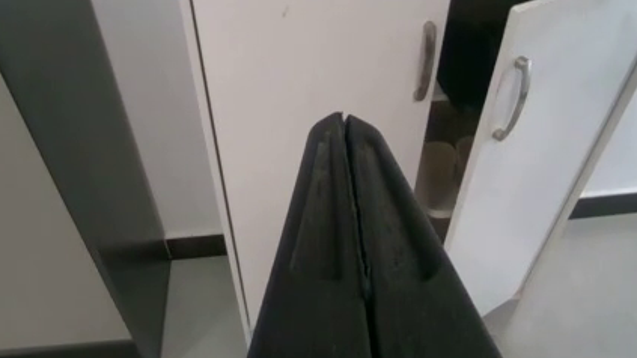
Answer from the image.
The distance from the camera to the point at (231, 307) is 1.050 m.
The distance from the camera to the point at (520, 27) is 0.437 m.
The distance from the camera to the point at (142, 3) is 0.720 m.
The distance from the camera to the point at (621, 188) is 1.235 m.
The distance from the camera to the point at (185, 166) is 0.955 m.
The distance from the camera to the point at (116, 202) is 0.770 m.
